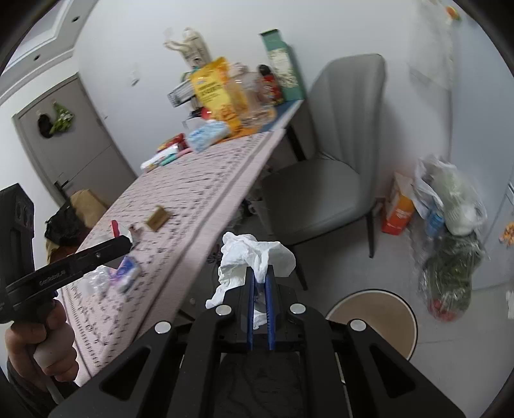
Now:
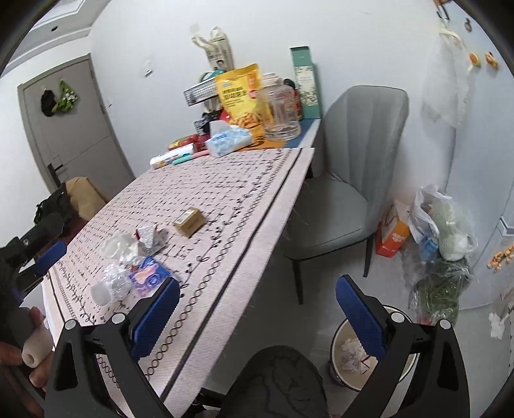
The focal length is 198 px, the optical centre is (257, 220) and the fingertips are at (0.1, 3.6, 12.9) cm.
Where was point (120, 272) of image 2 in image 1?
[101, 268]
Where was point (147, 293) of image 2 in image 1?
[117, 282]
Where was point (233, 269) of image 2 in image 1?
[179, 258]
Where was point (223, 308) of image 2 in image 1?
[166, 293]
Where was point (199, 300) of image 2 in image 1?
[152, 287]
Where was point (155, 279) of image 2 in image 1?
[123, 270]
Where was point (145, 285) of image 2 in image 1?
[115, 276]
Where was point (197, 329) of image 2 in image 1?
[147, 311]
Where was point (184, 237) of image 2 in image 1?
[152, 232]
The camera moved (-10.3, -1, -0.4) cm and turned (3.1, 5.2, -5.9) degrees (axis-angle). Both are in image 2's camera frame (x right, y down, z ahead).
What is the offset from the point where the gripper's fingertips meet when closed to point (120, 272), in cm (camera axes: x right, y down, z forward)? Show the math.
In image 1: (101, 268)
Lens distortion: too large to triangulate
Depth by eye ≈ 24.3 cm
Right of the camera ≈ -21.0 cm
Down from the camera ≈ 8.0 cm
Offset = (right, down, depth) - fingertips = (-21.0, 8.0, 24.3) - (0.1, 3.6, 12.9) = (-21.1, 4.4, 11.4) cm
Would the fingertips close on that exact spot? no
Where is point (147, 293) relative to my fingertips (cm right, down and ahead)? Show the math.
In image 1: (117, 282)
Lens distortion: too large to triangulate
Depth by eye ≈ 21.5 cm
Right of the camera ≈ -14.1 cm
Down from the camera ≈ 9.3 cm
Offset = (right, down, depth) - fingertips = (-14.1, 9.3, 21.5) - (0.1, 3.6, 12.9) = (-14.2, 5.7, 8.6) cm
Would the fingertips close on that exact spot? no
